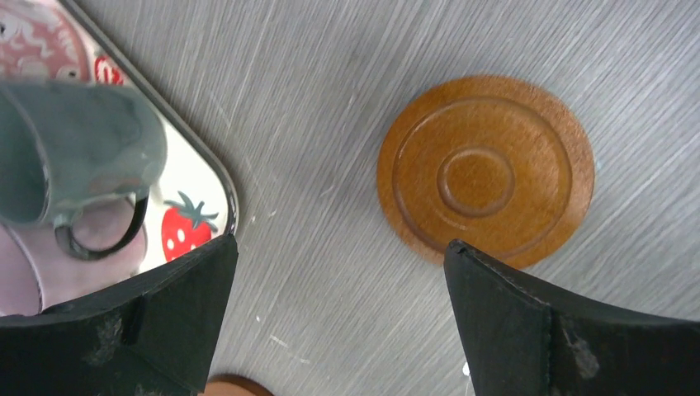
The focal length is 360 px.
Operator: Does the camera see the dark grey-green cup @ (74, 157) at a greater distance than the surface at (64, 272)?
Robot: no
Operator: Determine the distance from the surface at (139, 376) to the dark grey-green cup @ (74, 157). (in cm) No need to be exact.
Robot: 18 centimeters
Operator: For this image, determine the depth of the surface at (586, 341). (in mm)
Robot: 62 millimeters
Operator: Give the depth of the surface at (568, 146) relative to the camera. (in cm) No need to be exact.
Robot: 17 centimeters
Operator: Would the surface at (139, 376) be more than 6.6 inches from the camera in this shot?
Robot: no
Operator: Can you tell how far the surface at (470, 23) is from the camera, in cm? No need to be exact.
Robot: 18 centimeters
